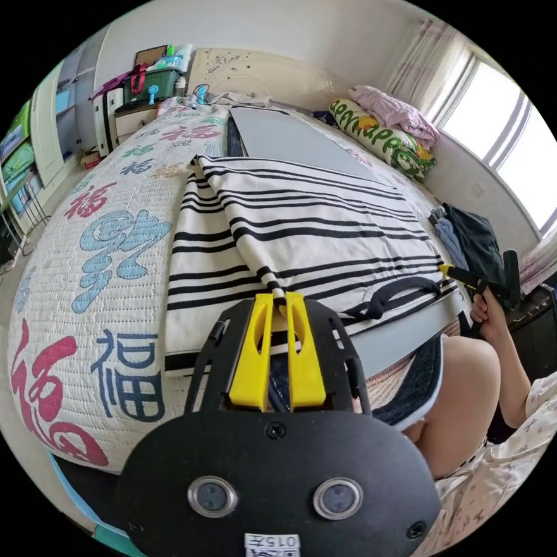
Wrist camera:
Q1. How far away does the spot at pixel (227, 193) sit from the point where this was shot?
A1. ~295 mm.

Q2. Which is closer to where the photo was taken from, the spot at pixel (247, 136) or the spot at pixel (175, 333)?
A2. The spot at pixel (175, 333).

Q3. From this vantage point, how far off is the spot at pixel (282, 226)?
A3. ~281 mm.

Q4. Which object lies further away from the lens, the spot at pixel (188, 355) or the spot at pixel (387, 252)?
A4. The spot at pixel (387, 252).

Q5. Let me know the depth of the spot at pixel (374, 310).
A5. ~240 mm.

